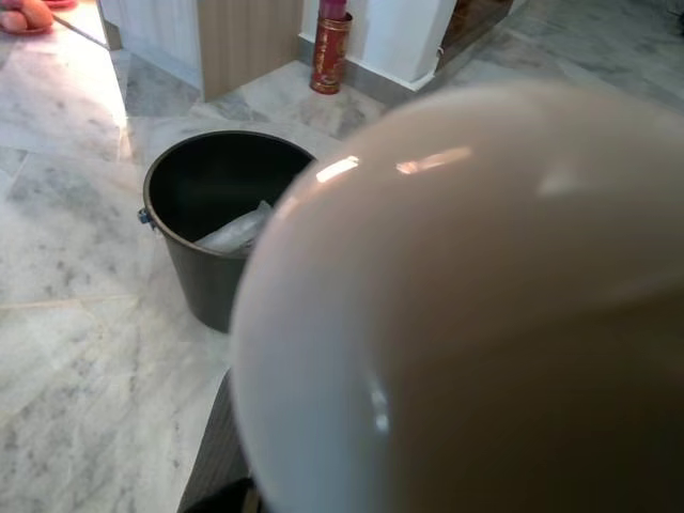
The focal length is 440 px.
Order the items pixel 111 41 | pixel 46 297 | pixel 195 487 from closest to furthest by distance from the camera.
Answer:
pixel 195 487 → pixel 46 297 → pixel 111 41

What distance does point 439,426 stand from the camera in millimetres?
79

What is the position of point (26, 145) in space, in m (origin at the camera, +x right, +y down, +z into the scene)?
(-0.766, -0.260, 1.052)

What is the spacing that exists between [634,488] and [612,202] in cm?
8.8

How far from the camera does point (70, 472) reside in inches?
26.12

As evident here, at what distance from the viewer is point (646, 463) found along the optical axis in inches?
2.94

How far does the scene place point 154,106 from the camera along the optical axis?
1233 millimetres

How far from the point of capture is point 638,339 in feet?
0.276

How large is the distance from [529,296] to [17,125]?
1341 mm

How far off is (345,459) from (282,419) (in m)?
0.017

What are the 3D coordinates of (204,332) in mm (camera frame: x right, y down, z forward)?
(-267, 151, 835)

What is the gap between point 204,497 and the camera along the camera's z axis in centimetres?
6.4

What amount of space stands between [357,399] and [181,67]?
1.404 meters

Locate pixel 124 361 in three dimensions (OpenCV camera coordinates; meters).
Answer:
(-0.392, 0.193, 0.777)

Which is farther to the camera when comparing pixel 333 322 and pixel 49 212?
pixel 49 212

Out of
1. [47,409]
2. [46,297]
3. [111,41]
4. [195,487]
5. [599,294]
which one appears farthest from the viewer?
[111,41]

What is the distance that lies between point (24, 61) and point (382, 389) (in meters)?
1.591

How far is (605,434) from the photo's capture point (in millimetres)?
76

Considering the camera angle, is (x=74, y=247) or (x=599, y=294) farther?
(x=74, y=247)

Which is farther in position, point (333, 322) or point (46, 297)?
point (46, 297)

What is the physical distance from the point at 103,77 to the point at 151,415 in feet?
3.365

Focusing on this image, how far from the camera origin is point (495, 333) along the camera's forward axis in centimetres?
9.3

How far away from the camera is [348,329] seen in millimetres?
99
